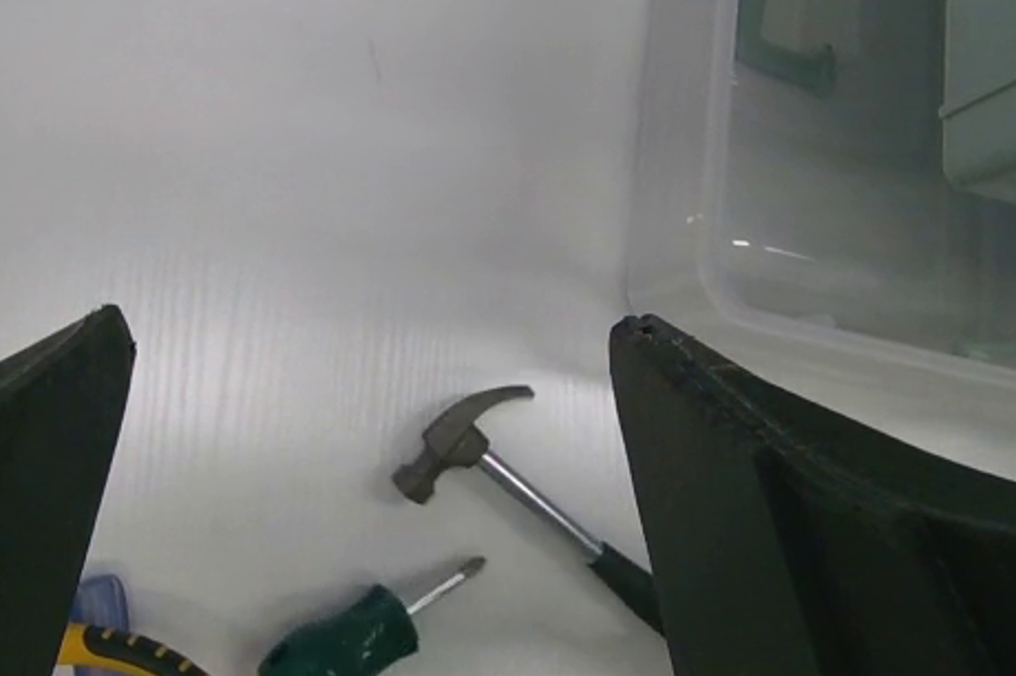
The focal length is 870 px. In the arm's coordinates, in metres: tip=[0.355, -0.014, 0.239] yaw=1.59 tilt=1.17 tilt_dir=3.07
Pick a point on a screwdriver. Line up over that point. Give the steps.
Screwdriver: at (323, 663)
Where the gripper would land: (290, 421)
Offset right in the picture ≈ 0.013 m
Offset up in the picture ≈ -0.088 m
Picture right, in the arm's axes = (cos(yaw), sin(yaw)) = (cos(1.59), sin(1.59)) = (-0.019, 1.000)
Picture up, in the arm's axes = (-sin(yaw), cos(yaw)) = (-1.000, -0.019)
Move = offset right * picture right + offset up * picture up = 0.013 * (-0.019, 1.000) + (-0.088) * (-1.000, -0.019) = (0.088, 0.015) m
New position = tip + move = (0.355, -0.014) + (0.088, 0.015) = (0.443, 0.001) m
Distance to move = sqrt(0.088^2 + 0.015^2) = 0.089 m
Lined up already (within 0.02 m)? 0.089 >= 0.02, so no
